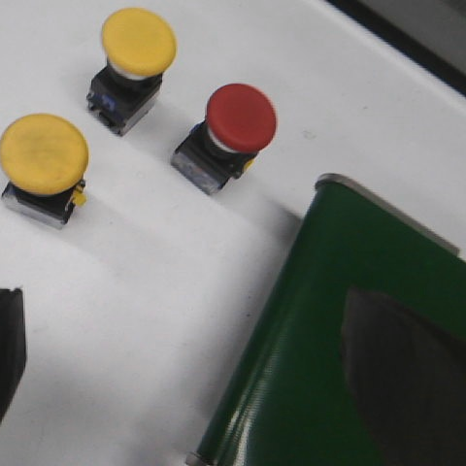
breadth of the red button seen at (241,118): 3.8 cm
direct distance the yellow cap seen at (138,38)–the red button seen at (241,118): 6.5 cm
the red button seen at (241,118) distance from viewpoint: 23.8 cm
